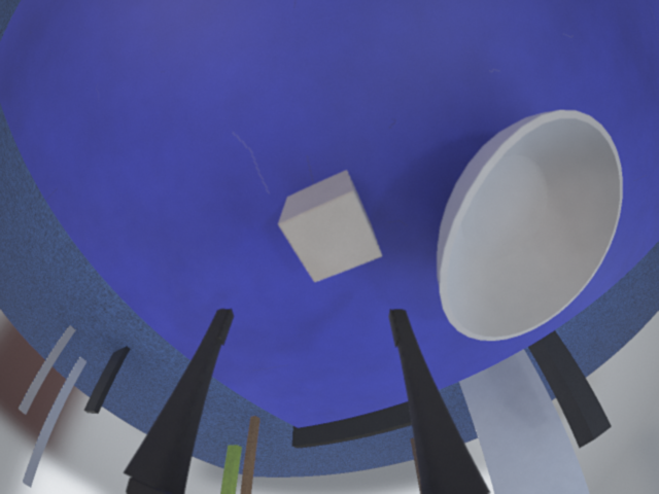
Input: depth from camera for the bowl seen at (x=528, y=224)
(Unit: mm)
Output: 126
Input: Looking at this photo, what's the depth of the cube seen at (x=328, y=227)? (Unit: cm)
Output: 9.6
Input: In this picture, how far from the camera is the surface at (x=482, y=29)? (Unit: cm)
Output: 7.7
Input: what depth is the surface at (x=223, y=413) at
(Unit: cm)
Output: 182.1
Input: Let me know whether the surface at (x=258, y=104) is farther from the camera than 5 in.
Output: No
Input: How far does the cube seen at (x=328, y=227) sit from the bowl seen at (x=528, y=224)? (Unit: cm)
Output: 12.3
